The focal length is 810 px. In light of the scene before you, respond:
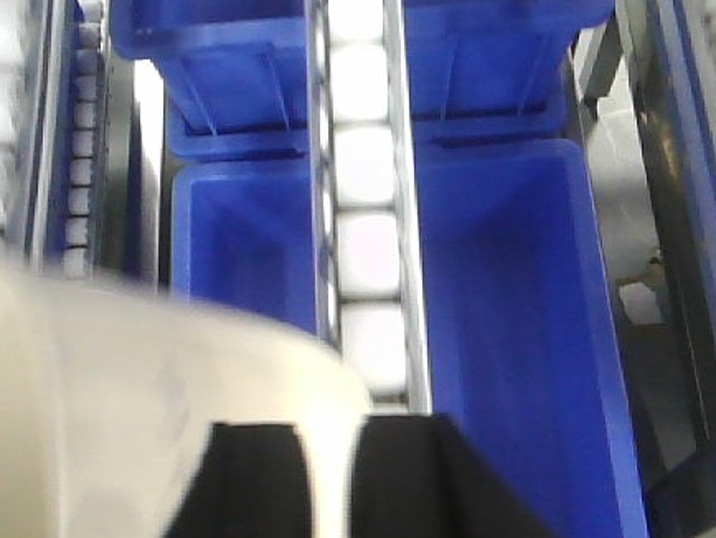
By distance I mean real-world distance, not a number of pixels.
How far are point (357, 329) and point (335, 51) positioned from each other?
11.2 cm

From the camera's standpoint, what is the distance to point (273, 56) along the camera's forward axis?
1.952ft

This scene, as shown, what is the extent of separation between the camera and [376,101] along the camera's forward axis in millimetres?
312

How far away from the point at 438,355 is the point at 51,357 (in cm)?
71.7

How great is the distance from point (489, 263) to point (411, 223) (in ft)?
1.78

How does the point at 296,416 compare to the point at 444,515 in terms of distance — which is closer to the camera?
the point at 444,515

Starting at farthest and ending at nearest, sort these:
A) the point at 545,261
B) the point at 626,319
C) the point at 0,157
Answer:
the point at 626,319
the point at 545,261
the point at 0,157

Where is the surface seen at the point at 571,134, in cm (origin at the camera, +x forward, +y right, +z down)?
(73.3, 18.9, -11.9)

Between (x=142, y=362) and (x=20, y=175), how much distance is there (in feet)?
0.67

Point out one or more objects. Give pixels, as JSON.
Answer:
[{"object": "white bin", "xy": [45, 462]}]

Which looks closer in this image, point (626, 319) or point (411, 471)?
point (411, 471)

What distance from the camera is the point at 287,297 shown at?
837 mm

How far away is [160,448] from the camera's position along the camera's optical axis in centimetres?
14.1

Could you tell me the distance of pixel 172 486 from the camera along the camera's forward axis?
0.466 ft

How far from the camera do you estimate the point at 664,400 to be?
1.05m

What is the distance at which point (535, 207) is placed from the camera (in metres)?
0.78

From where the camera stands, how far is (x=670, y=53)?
0.34 m

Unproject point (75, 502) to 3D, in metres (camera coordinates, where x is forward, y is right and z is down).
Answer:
(0.125, -0.043, 0.036)
